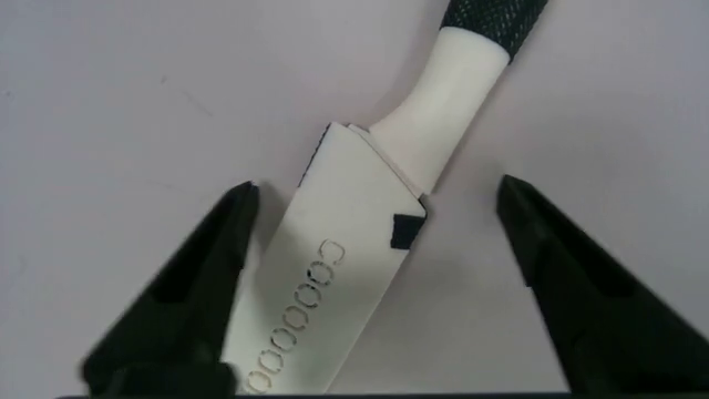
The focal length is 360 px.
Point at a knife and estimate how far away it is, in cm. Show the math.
Location: (352, 221)
Opposite edges: (315, 153), (425, 214)
Size in pixels = √((425 - 315)² + (214 - 153)²) = 126 px
Actual size ≈ 4.1 cm
Distance from the camera = focal length × actual size / size in pixels = 360 × 4.1 / 126 = 11.7 cm
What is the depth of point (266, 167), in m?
0.131
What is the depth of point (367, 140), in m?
0.117
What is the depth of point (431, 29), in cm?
12.3
